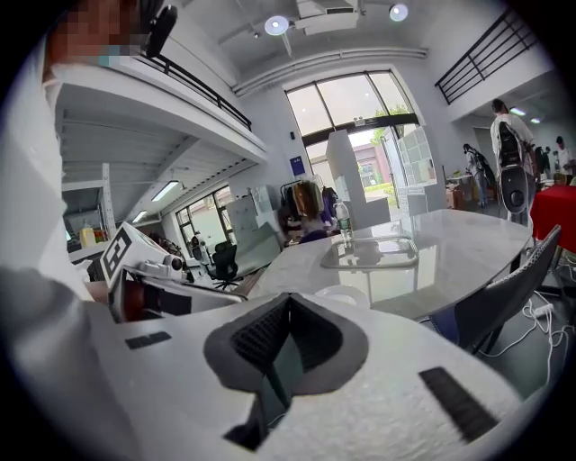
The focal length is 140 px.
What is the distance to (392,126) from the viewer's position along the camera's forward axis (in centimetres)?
267.6

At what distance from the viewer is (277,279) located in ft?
1.725

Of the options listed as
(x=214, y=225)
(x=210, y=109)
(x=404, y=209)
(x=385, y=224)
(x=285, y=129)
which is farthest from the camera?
(x=214, y=225)

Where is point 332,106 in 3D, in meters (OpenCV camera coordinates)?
(1.181, -3.326, 2.985)

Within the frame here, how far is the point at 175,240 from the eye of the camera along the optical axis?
15.321 feet

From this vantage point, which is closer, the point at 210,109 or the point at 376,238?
the point at 376,238

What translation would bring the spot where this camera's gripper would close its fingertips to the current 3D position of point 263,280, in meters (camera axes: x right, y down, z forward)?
(-0.108, 0.181, 0.444)

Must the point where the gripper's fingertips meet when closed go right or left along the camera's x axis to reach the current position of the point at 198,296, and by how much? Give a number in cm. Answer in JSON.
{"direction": "left", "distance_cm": 8.1}

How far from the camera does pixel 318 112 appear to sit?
10.158ft

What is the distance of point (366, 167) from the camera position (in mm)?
3608

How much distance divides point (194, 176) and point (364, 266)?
440.6 cm

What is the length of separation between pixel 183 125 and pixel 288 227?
2783mm

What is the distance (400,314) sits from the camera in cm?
20.6

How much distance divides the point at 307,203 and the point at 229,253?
1.963 m

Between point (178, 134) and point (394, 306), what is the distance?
2.878 metres

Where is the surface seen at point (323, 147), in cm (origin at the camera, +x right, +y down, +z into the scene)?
(92.3, -217.7, 341.0)

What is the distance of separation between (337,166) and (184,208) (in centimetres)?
564.6

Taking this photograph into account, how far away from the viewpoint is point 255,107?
321.4cm

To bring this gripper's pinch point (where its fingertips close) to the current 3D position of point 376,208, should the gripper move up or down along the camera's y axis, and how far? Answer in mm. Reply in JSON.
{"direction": "up", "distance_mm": 309}

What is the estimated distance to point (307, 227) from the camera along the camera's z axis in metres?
3.287

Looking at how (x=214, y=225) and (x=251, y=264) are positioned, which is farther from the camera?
(x=214, y=225)

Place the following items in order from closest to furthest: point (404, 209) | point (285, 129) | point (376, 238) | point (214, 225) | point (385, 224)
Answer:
point (376, 238)
point (385, 224)
point (404, 209)
point (285, 129)
point (214, 225)

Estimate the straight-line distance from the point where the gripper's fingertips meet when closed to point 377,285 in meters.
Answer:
0.342

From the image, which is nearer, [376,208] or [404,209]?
[376,208]

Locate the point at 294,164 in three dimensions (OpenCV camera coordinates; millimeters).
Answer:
(115, -1569, 3296)

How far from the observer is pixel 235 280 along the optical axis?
2788 millimetres

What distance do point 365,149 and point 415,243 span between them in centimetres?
427.2
